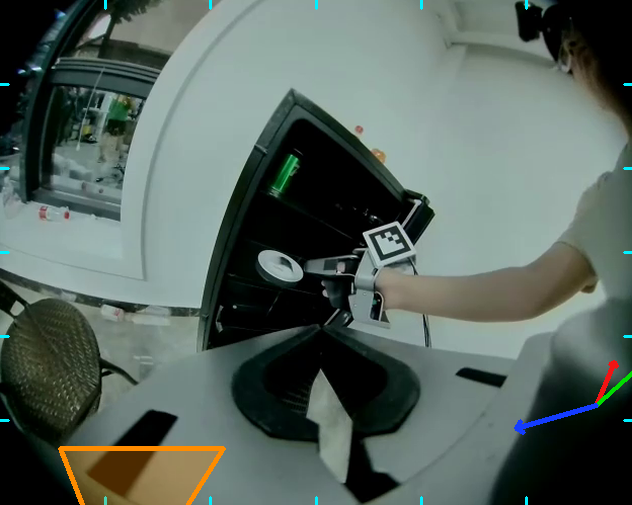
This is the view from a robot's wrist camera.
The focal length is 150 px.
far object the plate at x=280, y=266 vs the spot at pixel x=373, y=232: the plate at x=280, y=266
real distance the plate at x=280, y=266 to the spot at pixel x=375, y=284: 284 millimeters
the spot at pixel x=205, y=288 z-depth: 273 millimeters
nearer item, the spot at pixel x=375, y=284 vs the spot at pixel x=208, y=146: the spot at pixel x=375, y=284
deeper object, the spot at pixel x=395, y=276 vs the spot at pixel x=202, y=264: the spot at pixel x=202, y=264
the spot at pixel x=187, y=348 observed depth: 537 millimeters
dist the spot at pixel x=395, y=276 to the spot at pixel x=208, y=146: 577 millimeters
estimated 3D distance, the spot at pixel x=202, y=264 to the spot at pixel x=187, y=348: 444 millimeters
